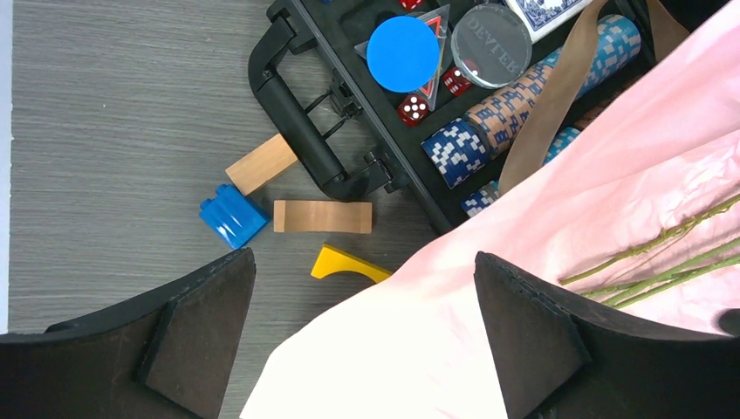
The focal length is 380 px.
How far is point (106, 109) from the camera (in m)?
0.294
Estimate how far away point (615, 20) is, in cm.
26.8
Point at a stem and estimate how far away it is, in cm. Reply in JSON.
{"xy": [684, 227], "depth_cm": 34.6}
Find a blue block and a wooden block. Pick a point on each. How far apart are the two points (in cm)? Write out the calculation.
Blue block: pixel (232, 214), depth ≈ 27.6 cm
Wooden block: pixel (299, 216), depth ≈ 29.7 cm
Gap across the image ≈ 4.5 cm
Depth gap = 29.7 − 27.6 = 2.1 cm
Distance = √(gap across the image² + depth gap²) = √(4.5² + 2.1²) = 5.0 cm
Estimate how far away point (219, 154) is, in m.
0.304
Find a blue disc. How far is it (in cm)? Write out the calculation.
Position in the image: (404, 44)
Opposite edges: (366, 54), (439, 54)
Apparent size = 439 − 366 = 73 px
True size ≈ 5.0 cm
Depth = focal length × true size ÷ apparent size = 380 × 5.0 ÷ 73 = 26.0 cm
